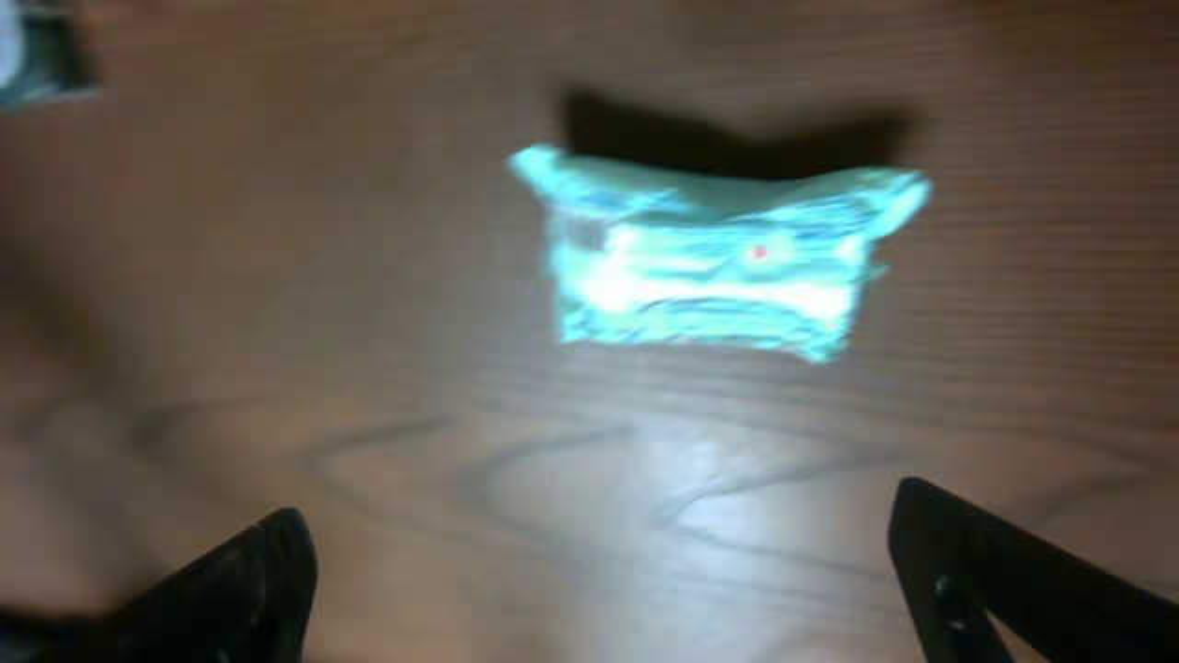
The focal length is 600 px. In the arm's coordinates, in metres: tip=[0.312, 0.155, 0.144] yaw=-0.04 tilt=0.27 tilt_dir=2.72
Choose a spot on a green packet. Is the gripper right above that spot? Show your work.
Green packet: at (719, 260)
Where the gripper would land: (675, 319)
Offset right in the picture ≈ 0.014 m
Offset up in the picture ≈ 0.022 m
Picture right, in the arm's axes = (cos(yaw), sin(yaw)) = (cos(-0.04), sin(-0.04)) = (0.999, -0.040)
Picture up, in the arm's axes = (-sin(yaw), cos(yaw)) = (0.040, 0.999)
Move = offset right × picture right + offset up × picture up = 0.014 × (0.999, -0.040) + 0.022 × (0.040, 0.999) = (0.015, 0.021) m
Goal = tip + move = (0.312, 0.155) + (0.015, 0.021) = (0.327, 0.176) m
Length of the move = √(0.015² + 0.021²) = 0.026 m
Lined up (within 0.02 m)? 0.026 ≥ 0.02, so no
